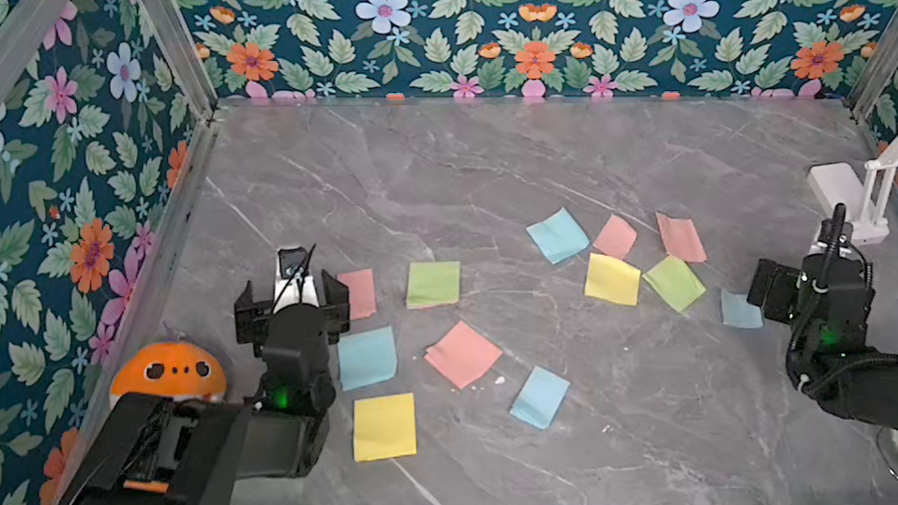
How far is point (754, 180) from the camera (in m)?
1.121
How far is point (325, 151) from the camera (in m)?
1.163
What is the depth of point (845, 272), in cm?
72.8
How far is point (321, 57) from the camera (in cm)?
118.9
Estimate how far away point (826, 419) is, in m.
0.882
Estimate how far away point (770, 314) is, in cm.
86.8
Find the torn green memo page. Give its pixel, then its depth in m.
(672, 277), 1.006 m
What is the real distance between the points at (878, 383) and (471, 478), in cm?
47.0
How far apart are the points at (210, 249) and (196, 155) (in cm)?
24.9
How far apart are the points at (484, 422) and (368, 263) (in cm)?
28.9
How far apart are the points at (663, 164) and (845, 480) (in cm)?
51.7
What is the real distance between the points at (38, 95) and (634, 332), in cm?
82.3
